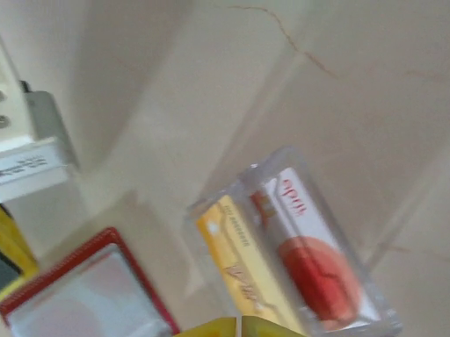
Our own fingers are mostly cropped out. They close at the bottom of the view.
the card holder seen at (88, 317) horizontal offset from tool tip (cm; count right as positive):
-9.9
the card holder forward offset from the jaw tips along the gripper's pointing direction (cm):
10.2
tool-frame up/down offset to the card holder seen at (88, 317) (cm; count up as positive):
-9.3
